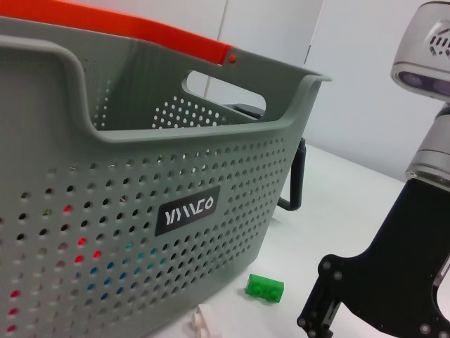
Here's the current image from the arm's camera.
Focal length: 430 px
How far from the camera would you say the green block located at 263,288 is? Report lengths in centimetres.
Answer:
37.8 centimetres
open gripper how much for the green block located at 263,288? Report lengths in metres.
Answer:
0.018 metres
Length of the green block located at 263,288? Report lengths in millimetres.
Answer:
31 millimetres
